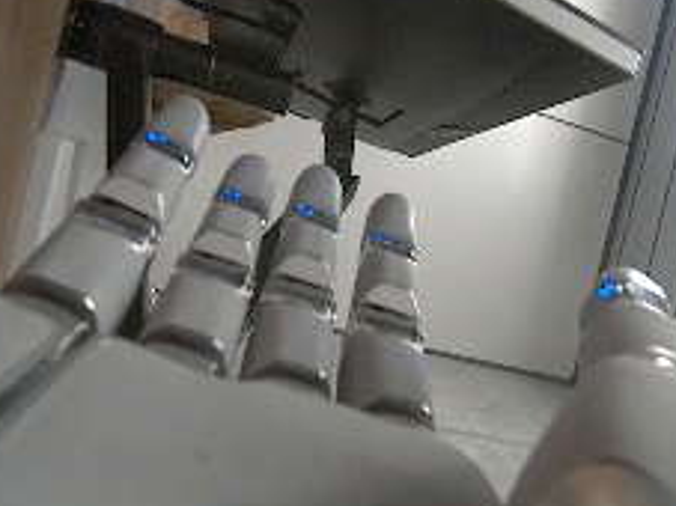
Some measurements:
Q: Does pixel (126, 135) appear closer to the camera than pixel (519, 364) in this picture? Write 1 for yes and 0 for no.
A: 1
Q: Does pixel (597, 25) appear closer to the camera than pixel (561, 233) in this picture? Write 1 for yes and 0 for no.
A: 1
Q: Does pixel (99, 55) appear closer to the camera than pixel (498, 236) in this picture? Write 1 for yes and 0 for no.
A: 1
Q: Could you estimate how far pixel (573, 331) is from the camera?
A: Around 7.8 feet.
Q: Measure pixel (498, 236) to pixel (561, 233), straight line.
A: Around 0.8 feet.
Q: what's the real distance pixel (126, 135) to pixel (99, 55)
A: Around 0.2 feet.
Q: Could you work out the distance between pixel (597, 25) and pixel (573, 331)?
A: Around 6.6 feet.
